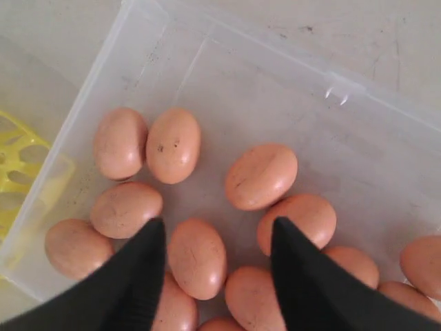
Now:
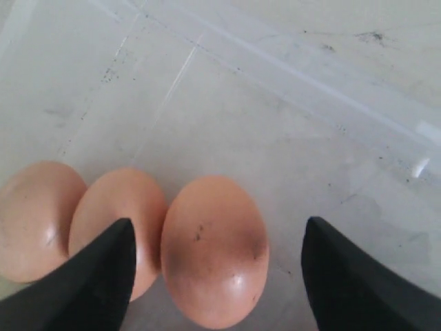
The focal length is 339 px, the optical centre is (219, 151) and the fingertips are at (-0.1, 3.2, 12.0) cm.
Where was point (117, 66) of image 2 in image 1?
[157, 51]
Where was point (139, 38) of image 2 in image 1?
[170, 33]
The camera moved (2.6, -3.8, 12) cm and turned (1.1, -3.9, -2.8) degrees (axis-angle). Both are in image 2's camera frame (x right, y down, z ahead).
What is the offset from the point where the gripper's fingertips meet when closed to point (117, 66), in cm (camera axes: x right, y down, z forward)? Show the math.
In image 1: (157, 51)
Lens distortion: small
Corrected for the turn = (157, 51) rotated by (-1.1, 3.9, 2.8) degrees = (186, 57)
Parallax in x = 186 - 117 = 69 px
Pixels from centre = 186 - 219 = -33 px
Depth = (focal length * move right - pixels from centre * move ahead) / parallax = (339 * 2.6 - (-33) * 12) / 69 = (881.4 - (-396)) / 69 = 1277.4 / 69 = 18.5 cm
Right of the camera = (x - centre x) * depth / focal length = (117 - 219) * 18.5 / 339 = -5.6 cm
Down from the camera = (y - centre y) * depth / focal length = (66 - 151) * 18.5 / 339 = -4.6 cm
From the fingertips = (right, down, depth) - fingertips = (-5.6, -4.6, 18.5) - (-0.1, 3.2, 12.0) = (-5.5, -7.8, 6.5) cm
Between the fingers? no
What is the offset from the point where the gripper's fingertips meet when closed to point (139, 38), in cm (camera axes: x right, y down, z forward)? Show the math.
In image 1: (170, 33)
Lens distortion: small
Corrected for the turn = (170, 33) rotated by (-1.1, 3.9, 2.8) degrees = (199, 39)
Parallax in x = 199 - 139 = 60 px
Pixels from centre = 199 - 219 = -20 px
Depth = (focal length * move right - pixels from centre * move ahead) / parallax = (339 * 2.6 - (-20) * 12) / 60 = (881.4 - (-240)) / 60 = 1121.4 / 60 = 18.7 cm
Right of the camera = (x - centre x) * depth / focal length = (139 - 219) * 18.7 / 339 = -4.4 cm
Down from the camera = (y - centre y) * depth / focal length = (38 - 151) * 18.7 / 339 = -6.2 cm
From the fingertips = (right, down, depth) - fingertips = (-4.4, -6.2, 18.7) - (-0.1, 3.2, 12.0) = (-4.3, -9.4, 6.7) cm
Between the fingers? no
